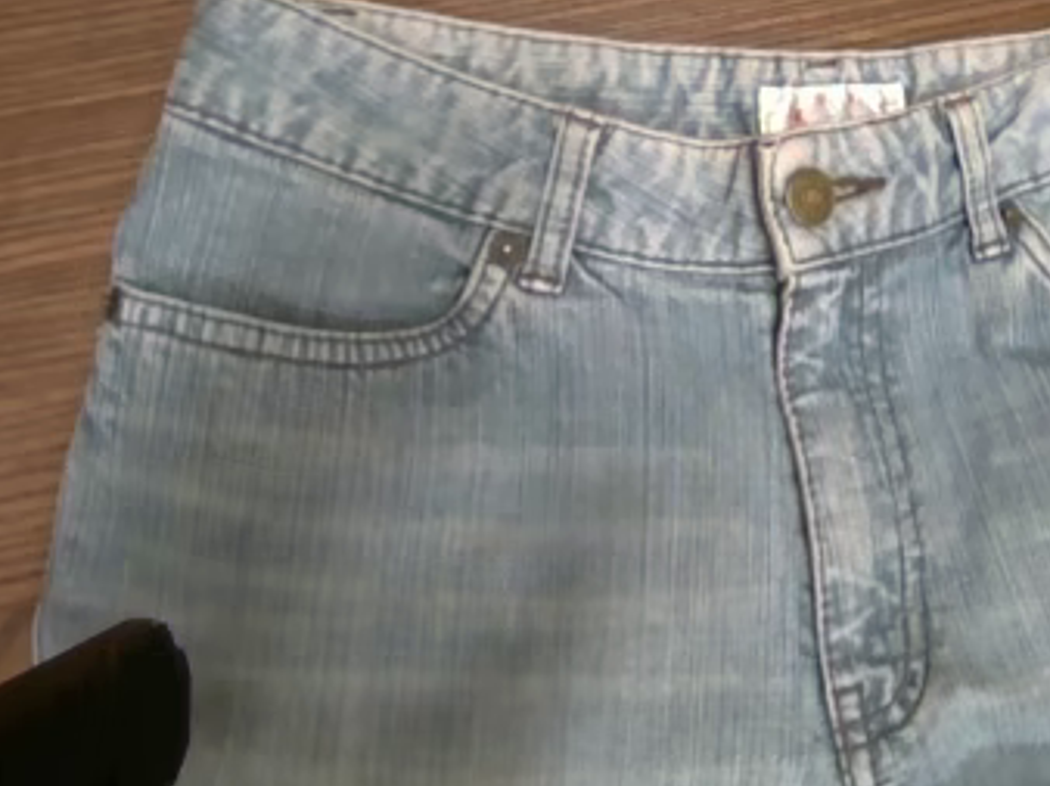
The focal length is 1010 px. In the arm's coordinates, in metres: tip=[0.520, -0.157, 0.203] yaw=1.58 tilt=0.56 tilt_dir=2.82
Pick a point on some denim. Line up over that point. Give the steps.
Denim: pixel (675, 523)
Where the gripper would land: (530, 487)
Offset right in the picture ≈ 0.044 m
Offset up in the picture ≈ -0.010 m
Picture right, in the arm's axes = (cos(yaw), sin(yaw)) = (cos(1.58), sin(1.58)) = (-0.009, 1.000)
Picture up, in the arm's axes = (-sin(yaw), cos(yaw)) = (-1.000, -0.009)
Move = offset right · picture right + offset up · picture up = 0.044 · (-0.009, 1.000) + (-0.010) · (-1.000, -0.009) = (0.010, 0.044) m
Target = tip + move = (0.520, -0.157) + (0.010, 0.044) = (0.530, -0.113) m
Length of the move = √(0.010² + 0.044²) = 0.045 m
Already lined up (within 0.02 m)? 0.045 ≥ 0.02, so no
